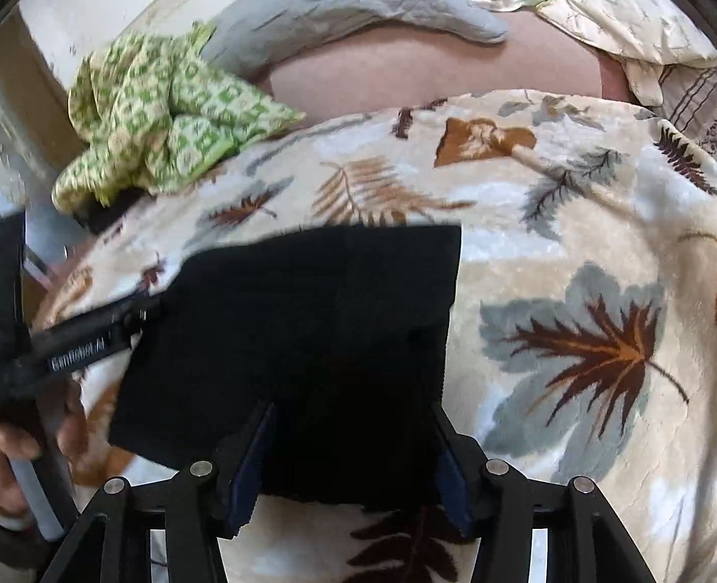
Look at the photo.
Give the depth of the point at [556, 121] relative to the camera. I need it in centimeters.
30.9 cm
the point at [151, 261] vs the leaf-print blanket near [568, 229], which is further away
the point at [151, 261]
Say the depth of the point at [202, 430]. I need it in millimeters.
135 mm
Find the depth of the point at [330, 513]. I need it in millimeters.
126 mm
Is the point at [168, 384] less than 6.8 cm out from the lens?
no
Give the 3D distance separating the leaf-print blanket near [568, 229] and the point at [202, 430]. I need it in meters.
0.281 m
